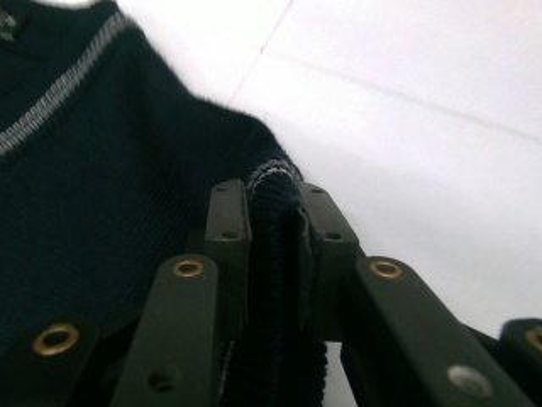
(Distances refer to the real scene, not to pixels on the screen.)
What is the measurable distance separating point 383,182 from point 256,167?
0.05 meters

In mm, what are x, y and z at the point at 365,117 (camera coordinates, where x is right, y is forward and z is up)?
(34, 140, 32)

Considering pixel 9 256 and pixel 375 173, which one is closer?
pixel 9 256

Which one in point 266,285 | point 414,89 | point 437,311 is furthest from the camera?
point 414,89

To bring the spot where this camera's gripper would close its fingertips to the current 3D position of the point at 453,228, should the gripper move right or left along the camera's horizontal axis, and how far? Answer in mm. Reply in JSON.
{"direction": "right", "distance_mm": 60}

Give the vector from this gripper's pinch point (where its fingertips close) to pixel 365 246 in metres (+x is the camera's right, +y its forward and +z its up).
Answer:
(0.031, 0.005, -0.007)

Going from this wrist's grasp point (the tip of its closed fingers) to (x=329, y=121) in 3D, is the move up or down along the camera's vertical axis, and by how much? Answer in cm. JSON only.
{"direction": "up", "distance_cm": 3.7}

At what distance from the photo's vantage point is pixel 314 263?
0.261 ft

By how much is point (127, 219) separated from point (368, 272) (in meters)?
0.06

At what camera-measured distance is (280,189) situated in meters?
0.10

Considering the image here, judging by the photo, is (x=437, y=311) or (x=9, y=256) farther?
(x=9, y=256)

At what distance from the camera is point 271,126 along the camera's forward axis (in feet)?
0.44

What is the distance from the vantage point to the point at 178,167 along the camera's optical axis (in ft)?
0.36

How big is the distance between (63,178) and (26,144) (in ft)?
0.06

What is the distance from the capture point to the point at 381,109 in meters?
0.14

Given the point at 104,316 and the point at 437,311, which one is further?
the point at 104,316

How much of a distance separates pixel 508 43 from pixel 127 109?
157 mm

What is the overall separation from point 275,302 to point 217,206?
27 mm

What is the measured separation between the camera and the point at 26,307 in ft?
0.29

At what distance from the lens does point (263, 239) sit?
3.54 inches

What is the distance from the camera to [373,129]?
0.452ft

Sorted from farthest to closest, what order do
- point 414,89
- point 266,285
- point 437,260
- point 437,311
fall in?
point 414,89
point 437,260
point 266,285
point 437,311

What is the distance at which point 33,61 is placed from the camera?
13.2cm

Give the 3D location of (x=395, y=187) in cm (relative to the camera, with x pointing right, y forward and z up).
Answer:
(4.1, 12.8, 0.5)

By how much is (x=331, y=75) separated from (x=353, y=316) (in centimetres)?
10.4

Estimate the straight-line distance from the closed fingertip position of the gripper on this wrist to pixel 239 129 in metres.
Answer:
0.03

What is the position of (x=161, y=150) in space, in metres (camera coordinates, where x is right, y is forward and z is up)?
(-0.034, 0.113, 0.017)
